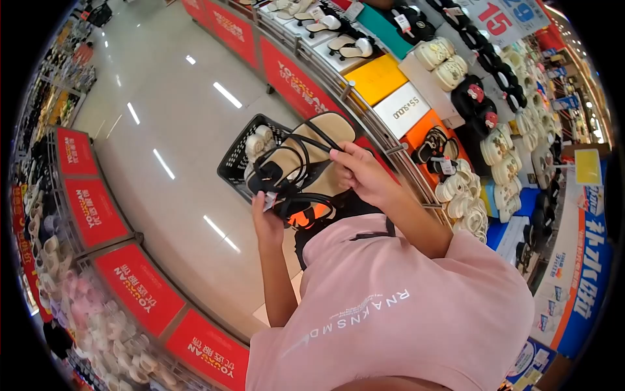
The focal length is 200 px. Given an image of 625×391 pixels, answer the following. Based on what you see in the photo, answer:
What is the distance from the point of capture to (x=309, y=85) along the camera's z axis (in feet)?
2.789

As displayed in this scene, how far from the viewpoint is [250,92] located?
5.171 feet

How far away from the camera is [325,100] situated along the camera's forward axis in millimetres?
845

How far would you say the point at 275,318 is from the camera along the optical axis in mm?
412

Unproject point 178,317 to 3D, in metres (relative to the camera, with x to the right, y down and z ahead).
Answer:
(-0.994, 0.891, 1.012)

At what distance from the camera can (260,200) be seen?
39.6cm

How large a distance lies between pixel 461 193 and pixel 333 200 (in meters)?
0.564

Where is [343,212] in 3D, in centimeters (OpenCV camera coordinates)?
(12.9, 7.2, 87.1)

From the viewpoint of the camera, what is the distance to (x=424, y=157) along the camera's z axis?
63.2cm

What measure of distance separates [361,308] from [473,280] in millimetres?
148

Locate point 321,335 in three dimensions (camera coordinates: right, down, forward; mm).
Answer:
(10, 181, 216)

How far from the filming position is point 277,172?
38.1 centimetres

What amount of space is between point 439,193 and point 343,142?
0.564m

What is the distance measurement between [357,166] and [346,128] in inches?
3.44

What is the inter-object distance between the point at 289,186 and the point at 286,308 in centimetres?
28.8

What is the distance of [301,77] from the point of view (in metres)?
0.852

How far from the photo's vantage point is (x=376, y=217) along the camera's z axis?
1.892 feet
